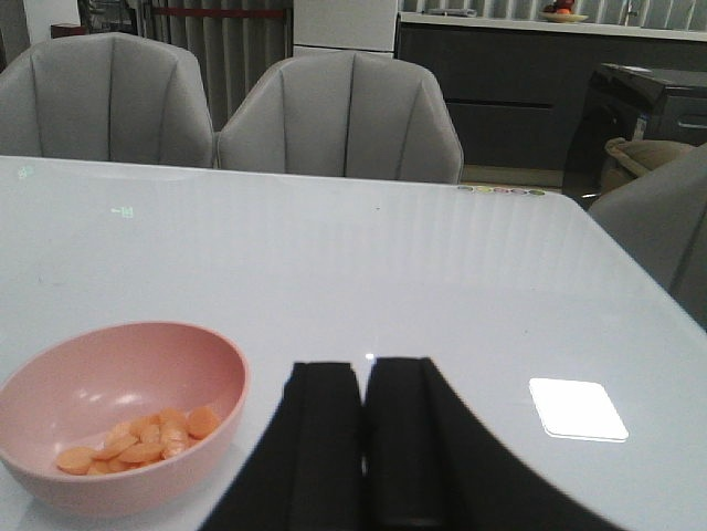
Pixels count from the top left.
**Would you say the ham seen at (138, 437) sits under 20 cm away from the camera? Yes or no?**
no

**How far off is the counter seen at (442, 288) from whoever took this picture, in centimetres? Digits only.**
57

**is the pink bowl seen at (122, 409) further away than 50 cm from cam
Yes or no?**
no

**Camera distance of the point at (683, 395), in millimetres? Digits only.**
431

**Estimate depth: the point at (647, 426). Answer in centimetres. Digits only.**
39

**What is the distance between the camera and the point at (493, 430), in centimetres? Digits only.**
38

